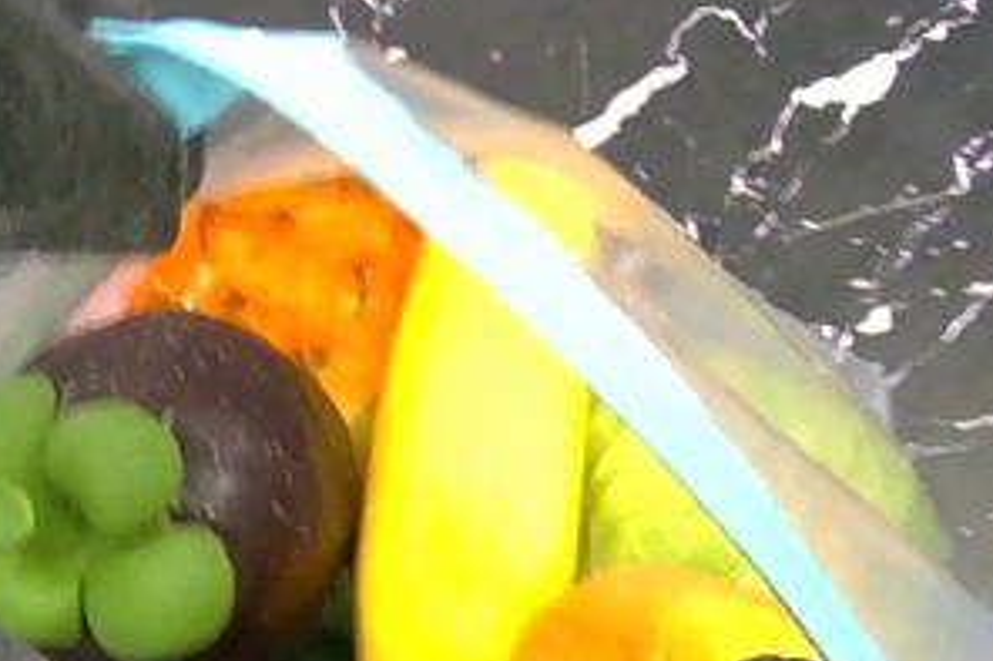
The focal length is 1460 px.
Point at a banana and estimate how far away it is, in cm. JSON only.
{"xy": [464, 565], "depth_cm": 23.0}
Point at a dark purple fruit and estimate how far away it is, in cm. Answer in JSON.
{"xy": [159, 464], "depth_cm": 22.2}
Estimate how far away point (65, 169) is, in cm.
11.9
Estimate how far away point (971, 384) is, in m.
0.368
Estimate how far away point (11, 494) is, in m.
0.218
